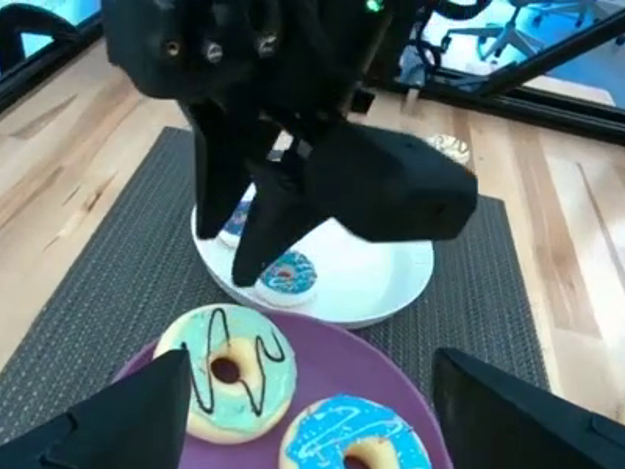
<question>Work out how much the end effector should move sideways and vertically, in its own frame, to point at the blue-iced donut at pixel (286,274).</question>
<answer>You'd move 0.1 inches to the right and 2.5 inches down.</answer>
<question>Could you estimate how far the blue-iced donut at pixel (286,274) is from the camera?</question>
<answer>Roughly 14.6 inches from the viewpoint.</answer>
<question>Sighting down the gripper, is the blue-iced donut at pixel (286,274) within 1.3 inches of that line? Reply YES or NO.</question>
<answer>NO</answer>
